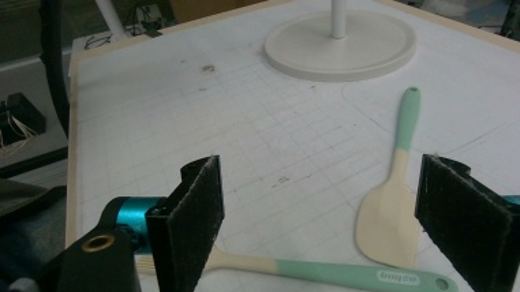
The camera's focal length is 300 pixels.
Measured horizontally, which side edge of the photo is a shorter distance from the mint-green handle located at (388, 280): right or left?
Right.

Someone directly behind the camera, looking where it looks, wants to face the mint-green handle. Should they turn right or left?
Right.

